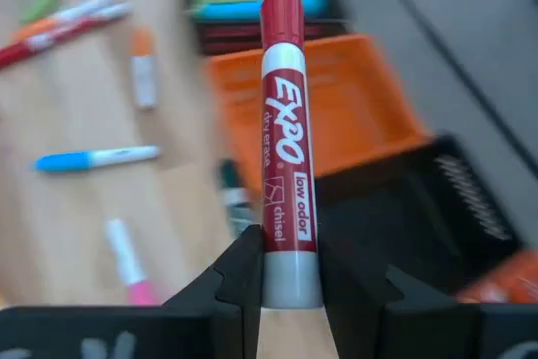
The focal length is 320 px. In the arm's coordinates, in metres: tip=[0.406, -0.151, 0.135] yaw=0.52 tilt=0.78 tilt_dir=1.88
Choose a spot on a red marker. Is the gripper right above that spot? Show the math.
Red marker: at (287, 150)
Where the gripper would land: (289, 235)
Error right in the image: about -0.004 m
Error up in the image: about 0.024 m
Image right, in the arm's axes = (cos(yaw), sin(yaw)) = (cos(0.52), sin(0.52)) = (0.868, 0.497)
Image up, in the arm's axes = (-sin(yaw), cos(yaw)) = (-0.497, 0.868)
Move = error right * image right + error up * image up = -0.004 * (0.868, 0.497) + 0.024 * (-0.497, 0.868) = (-0.015, 0.019) m
New position = tip + move = (0.406, -0.151) + (-0.015, 0.019) = (0.391, -0.132) m
Length of the move = sqrt((-0.015)^2 + 0.019^2) = 0.024 m
Lined up (within 0.02 m)? 0.024 >= 0.02, so no
